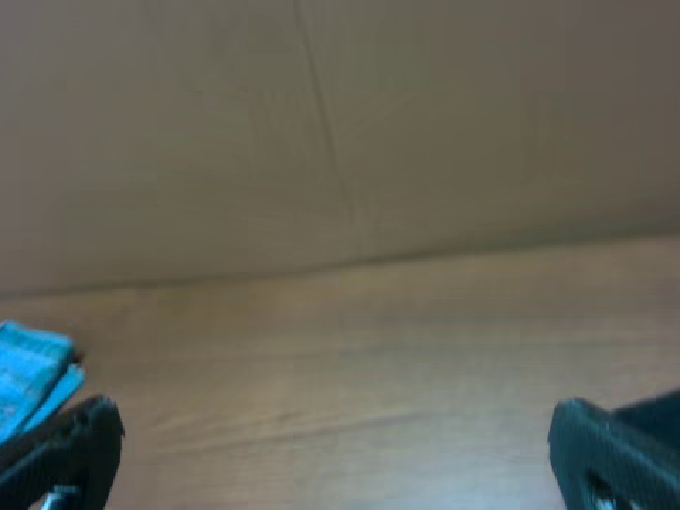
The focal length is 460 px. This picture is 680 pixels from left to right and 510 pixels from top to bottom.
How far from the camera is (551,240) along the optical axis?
684 mm

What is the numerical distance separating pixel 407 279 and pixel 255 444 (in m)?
0.314

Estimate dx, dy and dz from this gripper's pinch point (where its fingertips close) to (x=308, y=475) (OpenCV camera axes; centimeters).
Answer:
(-3.5, 21.8, 43.0)

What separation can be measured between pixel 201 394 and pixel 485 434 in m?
0.375

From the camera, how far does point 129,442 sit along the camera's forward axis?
608 mm

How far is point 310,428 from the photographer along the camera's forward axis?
1.855 feet

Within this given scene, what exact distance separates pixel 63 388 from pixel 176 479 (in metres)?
0.263

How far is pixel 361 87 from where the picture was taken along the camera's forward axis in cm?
50.4

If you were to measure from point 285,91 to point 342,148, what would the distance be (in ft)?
0.332

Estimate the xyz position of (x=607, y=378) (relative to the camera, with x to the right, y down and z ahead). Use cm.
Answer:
(30.3, 14.1, 52.2)

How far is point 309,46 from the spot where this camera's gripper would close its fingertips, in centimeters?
44.8

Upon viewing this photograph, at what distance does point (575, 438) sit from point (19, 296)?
42.05 inches

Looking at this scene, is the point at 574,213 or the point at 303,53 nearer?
the point at 303,53

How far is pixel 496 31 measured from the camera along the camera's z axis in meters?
0.451

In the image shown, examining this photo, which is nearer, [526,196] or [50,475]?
[50,475]

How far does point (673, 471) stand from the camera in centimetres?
6.4

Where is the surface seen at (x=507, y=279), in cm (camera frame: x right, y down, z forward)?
(23.8, 3.5, 65.5)

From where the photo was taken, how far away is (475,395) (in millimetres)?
545

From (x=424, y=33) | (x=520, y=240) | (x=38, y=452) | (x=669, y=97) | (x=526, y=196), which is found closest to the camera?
(x=38, y=452)

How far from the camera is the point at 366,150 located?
1.882 feet

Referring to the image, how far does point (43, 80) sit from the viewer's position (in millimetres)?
515

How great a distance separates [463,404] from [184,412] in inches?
14.51

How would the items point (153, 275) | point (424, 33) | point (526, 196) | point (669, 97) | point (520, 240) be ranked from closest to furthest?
1. point (424, 33)
2. point (669, 97)
3. point (526, 196)
4. point (520, 240)
5. point (153, 275)

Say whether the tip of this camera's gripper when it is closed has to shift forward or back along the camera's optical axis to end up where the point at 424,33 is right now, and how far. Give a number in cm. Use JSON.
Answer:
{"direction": "forward", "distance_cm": 35.8}

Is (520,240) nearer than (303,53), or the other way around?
(303,53)

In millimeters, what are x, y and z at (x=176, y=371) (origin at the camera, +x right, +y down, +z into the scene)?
(-243, 173, 677)

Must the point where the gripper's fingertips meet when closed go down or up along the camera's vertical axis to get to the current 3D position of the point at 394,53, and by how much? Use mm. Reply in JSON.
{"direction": "up", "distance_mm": 242}
